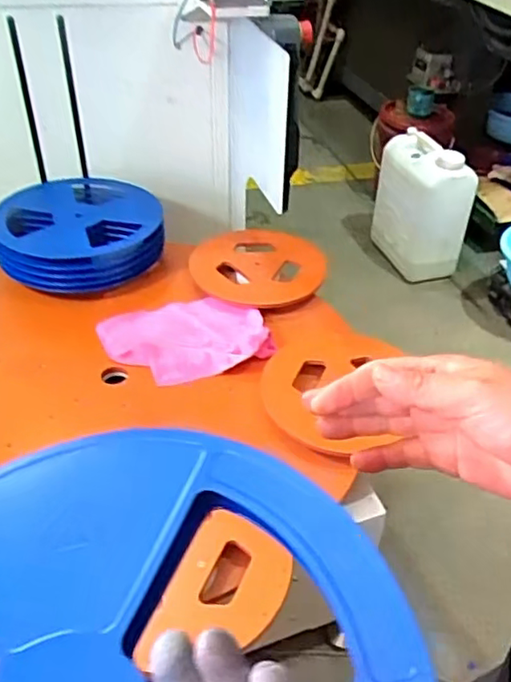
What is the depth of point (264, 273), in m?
1.320
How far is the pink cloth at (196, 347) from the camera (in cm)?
115.5
